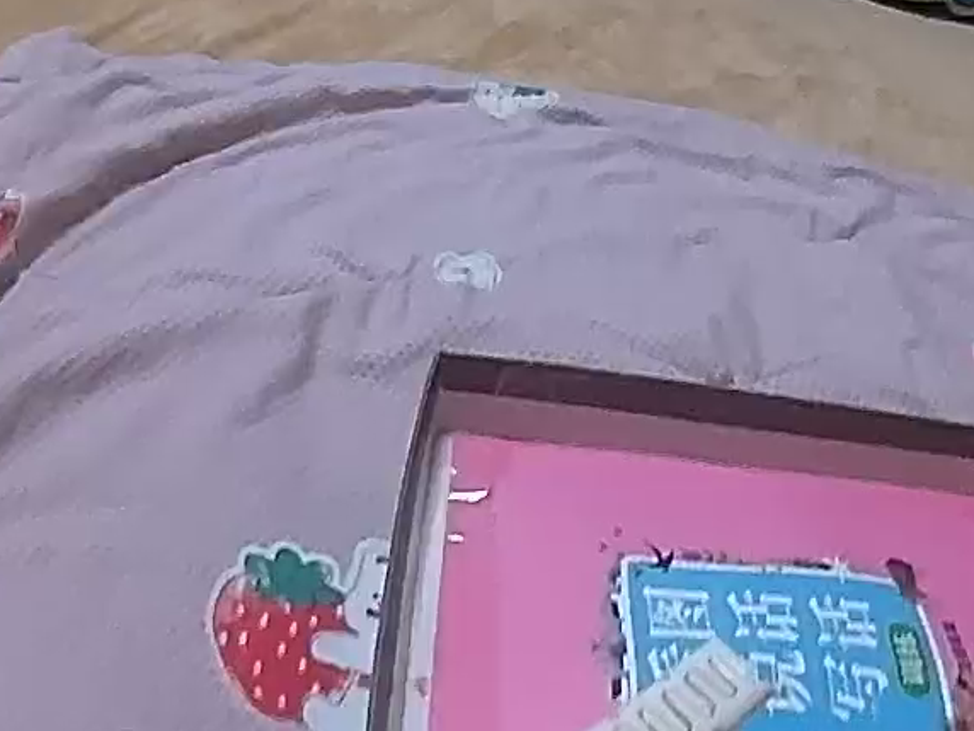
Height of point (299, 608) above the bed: 0 inches
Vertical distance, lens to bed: 11 inches
